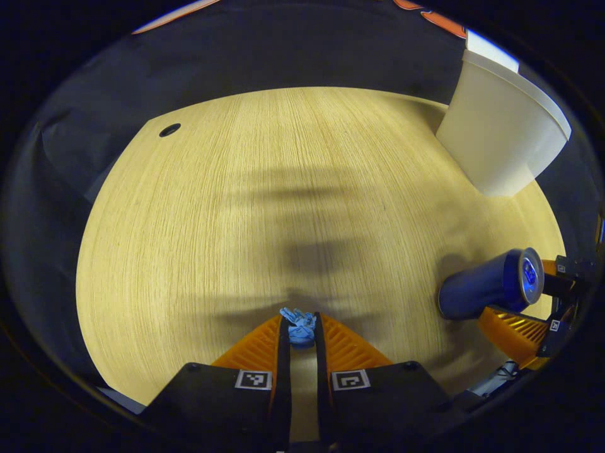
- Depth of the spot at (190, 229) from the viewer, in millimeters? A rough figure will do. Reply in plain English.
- It's roughly 203 mm from the lens.
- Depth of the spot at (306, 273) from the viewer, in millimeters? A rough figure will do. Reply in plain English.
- It's roughly 181 mm from the lens.
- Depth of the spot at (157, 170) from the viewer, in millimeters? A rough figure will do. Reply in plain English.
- It's roughly 253 mm from the lens.
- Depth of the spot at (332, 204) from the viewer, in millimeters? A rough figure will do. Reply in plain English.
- It's roughly 217 mm from the lens.
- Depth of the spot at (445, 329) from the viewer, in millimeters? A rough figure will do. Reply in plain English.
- It's roughly 149 mm from the lens.
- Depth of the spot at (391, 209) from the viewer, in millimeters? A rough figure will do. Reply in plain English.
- It's roughly 217 mm from the lens.
